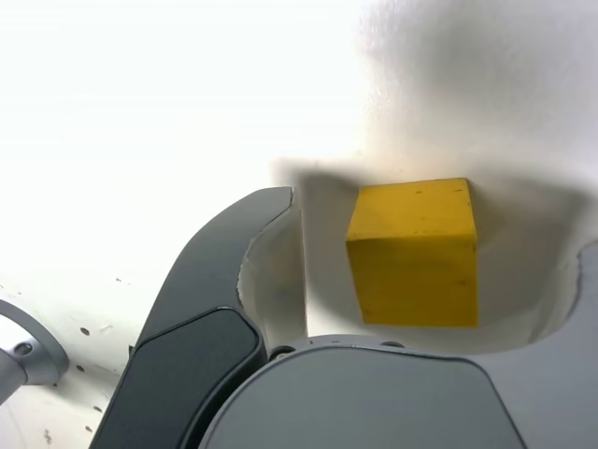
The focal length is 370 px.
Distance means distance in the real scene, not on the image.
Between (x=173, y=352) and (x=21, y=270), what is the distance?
275 mm

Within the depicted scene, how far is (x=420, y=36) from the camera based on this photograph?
119 mm

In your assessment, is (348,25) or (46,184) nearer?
(348,25)

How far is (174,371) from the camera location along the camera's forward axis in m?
0.063

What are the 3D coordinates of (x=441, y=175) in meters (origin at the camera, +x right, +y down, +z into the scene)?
(0.057, -0.019, 0.142)

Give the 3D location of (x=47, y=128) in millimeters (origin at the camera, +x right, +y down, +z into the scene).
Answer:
(-131, -51, 189)

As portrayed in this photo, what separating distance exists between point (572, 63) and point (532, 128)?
0.070ft

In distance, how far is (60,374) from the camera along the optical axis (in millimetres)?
332

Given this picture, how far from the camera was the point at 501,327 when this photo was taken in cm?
17.2

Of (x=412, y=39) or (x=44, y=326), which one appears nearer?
(x=412, y=39)

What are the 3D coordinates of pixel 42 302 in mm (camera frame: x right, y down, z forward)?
(-202, 62, 288)

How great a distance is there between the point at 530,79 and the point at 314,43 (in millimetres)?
73

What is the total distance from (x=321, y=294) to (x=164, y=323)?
0.129 m

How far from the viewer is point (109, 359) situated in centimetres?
30.6

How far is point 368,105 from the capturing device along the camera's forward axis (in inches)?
5.34

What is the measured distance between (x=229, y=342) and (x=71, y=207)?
0.196 m

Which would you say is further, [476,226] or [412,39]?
[476,226]

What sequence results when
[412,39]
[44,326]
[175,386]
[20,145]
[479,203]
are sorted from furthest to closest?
1. [44,326]
2. [20,145]
3. [479,203]
4. [412,39]
5. [175,386]

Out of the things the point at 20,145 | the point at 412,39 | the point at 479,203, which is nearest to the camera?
the point at 412,39

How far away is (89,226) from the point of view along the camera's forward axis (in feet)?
0.726

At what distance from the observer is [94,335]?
0.956ft

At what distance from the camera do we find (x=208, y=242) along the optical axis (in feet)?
0.302
